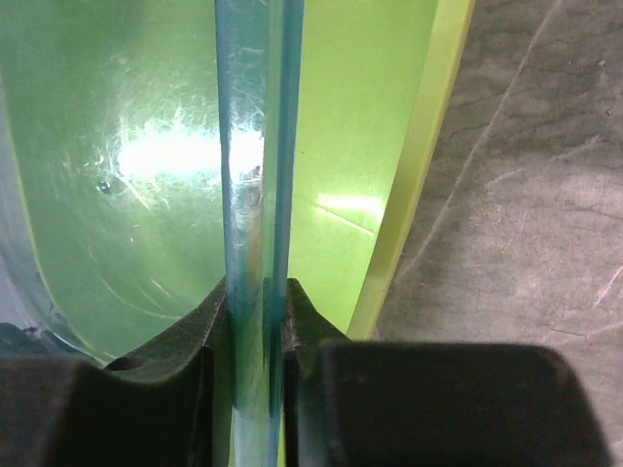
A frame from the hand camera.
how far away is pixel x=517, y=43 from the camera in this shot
18cm
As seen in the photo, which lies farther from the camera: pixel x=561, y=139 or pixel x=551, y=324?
Pixel x=551, y=324
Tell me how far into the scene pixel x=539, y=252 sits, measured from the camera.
20cm
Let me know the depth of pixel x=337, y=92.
22cm
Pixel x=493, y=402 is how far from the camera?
3cm
